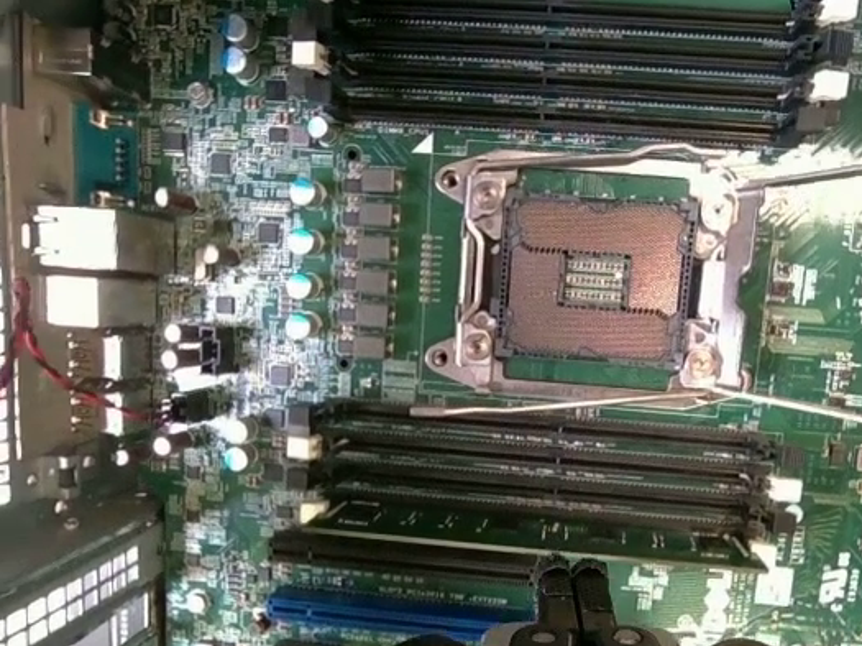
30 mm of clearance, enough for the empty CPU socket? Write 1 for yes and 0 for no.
0
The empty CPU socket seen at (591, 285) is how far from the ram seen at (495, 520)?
80 mm
